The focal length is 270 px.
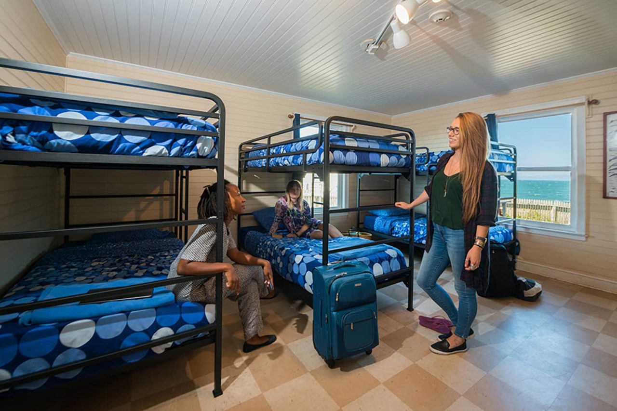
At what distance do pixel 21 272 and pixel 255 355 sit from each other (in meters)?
1.98

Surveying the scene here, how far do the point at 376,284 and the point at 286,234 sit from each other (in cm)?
146

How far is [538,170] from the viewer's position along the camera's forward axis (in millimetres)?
4055

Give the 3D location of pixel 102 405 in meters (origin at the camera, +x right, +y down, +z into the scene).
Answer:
(-1.20, 1.17, 1.57)

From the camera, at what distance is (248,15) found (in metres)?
2.35

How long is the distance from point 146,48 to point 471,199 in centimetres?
355

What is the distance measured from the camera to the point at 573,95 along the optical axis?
3.59m

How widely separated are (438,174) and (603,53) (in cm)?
276

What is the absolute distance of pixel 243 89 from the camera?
13.7 ft

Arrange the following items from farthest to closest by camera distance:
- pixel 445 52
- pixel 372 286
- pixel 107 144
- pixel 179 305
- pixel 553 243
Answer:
pixel 553 243 → pixel 445 52 → pixel 372 286 → pixel 179 305 → pixel 107 144

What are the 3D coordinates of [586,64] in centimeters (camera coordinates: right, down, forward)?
(333, -168, 322)

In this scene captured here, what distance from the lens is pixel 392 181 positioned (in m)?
5.95

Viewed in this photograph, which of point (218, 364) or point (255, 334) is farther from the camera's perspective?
point (255, 334)

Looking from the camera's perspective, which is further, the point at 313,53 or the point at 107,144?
the point at 313,53

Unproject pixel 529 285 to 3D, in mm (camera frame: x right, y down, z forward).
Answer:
(2543, 913, 3092)

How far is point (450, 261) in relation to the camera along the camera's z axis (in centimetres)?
202

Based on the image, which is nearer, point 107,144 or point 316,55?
point 107,144

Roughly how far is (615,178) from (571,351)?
2.55 meters

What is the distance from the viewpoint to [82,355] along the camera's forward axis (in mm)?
1343

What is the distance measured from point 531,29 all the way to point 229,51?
3.02 metres

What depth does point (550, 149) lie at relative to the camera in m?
3.92

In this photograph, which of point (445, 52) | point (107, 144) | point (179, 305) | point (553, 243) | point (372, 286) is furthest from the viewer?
point (553, 243)

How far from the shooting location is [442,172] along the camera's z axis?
2057 millimetres
